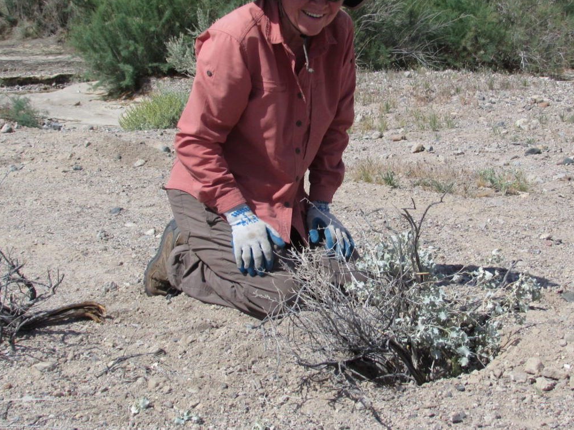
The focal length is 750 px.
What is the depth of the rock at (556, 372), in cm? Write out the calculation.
Edges: (541, 370), (567, 377)
Physical span ≈ 8.5 cm
Span in the image = √((567 - 541)² + (377 - 370)²) = 27 px
Distance = focal length × physical span / span in the image = 750 × 8.5 / 27 = 236.1 cm
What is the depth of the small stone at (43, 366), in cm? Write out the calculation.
Edges: (32, 366), (56, 365)
Physical span ≈ 8.4 cm
Span in the image = √((56 - 32)² + (366 - 365)²) = 24 px
Distance = focal length × physical span / span in the image = 750 × 8.4 / 24 = 262.5 cm
